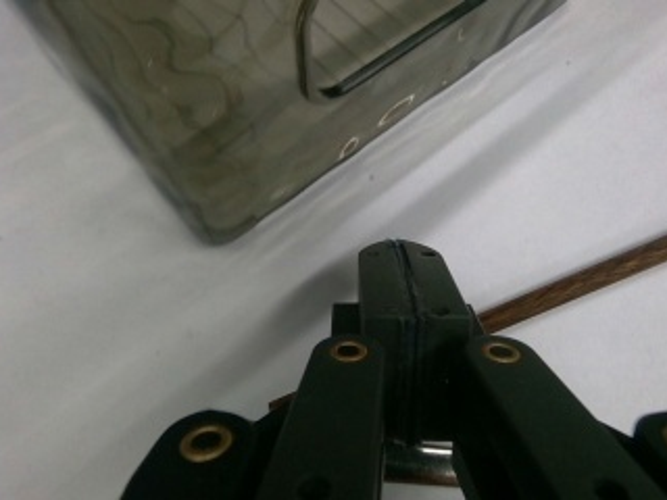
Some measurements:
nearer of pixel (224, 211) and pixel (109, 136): pixel (224, 211)
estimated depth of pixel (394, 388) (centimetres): 7.4
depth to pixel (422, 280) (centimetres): 8.2
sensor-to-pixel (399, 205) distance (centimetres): 12.8
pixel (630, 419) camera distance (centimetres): 10.5
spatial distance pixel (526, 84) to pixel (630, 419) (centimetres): 10.2
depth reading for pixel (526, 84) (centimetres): 14.1
